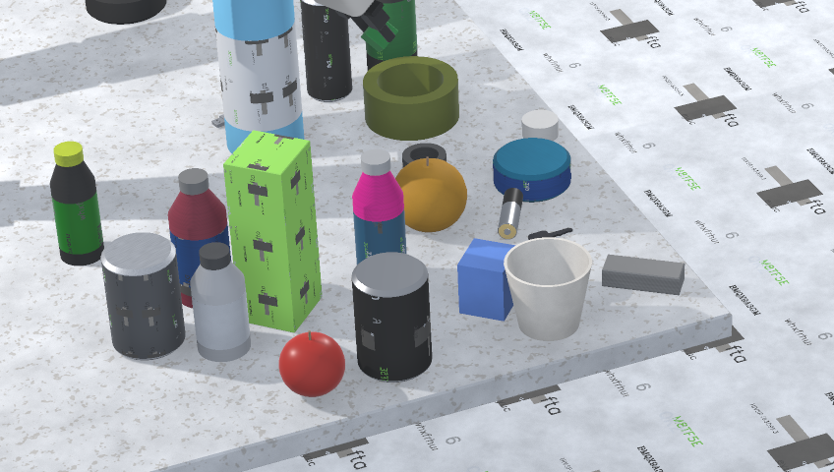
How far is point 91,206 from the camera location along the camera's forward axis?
8.691ft

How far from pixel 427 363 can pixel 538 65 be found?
1.81 meters

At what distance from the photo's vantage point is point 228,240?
258.8 centimetres

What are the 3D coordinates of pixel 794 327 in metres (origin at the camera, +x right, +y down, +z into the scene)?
(0.534, 0.130, 3.591)

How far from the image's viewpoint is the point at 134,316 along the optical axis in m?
2.50

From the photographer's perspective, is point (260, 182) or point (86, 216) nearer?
point (260, 182)

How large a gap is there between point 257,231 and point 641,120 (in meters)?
1.67

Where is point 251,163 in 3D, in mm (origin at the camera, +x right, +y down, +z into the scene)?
(-162, -71, 2474)

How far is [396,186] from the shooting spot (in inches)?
100.93

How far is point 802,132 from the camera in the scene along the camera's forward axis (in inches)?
158.61

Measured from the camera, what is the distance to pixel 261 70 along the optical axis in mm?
2772

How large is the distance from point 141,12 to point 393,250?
0.68m

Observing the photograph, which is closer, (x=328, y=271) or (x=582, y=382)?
(x=328, y=271)

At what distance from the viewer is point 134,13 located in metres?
3.11

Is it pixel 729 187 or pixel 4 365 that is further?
pixel 729 187

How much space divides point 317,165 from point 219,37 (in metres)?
0.18

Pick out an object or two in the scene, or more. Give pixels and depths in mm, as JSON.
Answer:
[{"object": "battery", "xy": [510, 213], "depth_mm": 2689}, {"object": "can", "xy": [391, 317], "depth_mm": 2436}]

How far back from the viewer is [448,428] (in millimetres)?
3433
